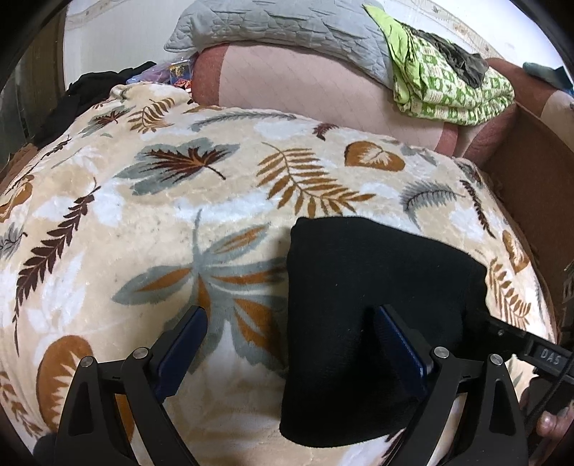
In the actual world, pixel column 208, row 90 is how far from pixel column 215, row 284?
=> Around 519 millimetres
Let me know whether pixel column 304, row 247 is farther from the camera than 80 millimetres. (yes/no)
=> Yes
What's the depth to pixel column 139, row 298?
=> Around 142 millimetres
